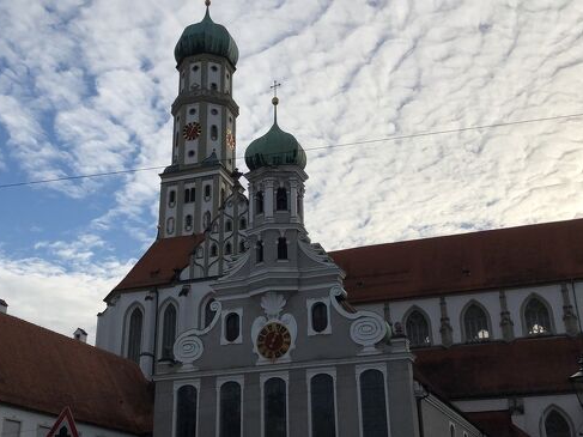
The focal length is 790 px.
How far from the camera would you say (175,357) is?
33.5 meters

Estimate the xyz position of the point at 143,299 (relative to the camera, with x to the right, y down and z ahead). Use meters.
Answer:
(-9.20, 5.05, 48.95)

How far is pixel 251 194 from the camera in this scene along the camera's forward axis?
3672 cm

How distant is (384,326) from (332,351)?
7.67ft

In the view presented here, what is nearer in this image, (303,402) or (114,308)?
(303,402)

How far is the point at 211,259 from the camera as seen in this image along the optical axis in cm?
4747

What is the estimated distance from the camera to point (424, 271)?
160 feet

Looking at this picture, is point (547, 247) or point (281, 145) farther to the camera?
point (547, 247)

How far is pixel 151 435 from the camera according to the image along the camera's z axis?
36750 millimetres

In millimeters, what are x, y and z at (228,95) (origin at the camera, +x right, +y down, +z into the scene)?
(-4877, -9474, 60788)

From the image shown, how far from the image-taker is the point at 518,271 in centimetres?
4644

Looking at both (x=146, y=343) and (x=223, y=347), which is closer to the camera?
(x=223, y=347)

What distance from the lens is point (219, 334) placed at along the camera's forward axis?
33445 mm

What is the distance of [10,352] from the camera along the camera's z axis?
104 ft

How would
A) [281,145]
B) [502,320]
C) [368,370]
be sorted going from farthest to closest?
[502,320], [281,145], [368,370]

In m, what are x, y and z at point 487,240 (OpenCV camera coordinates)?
(12.35, 1.36, 50.14)

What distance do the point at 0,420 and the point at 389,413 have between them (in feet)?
47.0

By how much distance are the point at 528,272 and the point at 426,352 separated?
7.58 metres

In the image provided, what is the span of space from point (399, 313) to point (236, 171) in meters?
14.6

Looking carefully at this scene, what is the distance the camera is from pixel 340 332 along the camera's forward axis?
31.6 meters

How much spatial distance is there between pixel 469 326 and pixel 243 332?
17776 millimetres

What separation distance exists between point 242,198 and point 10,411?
22582 millimetres

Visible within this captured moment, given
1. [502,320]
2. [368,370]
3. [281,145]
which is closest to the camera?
[368,370]
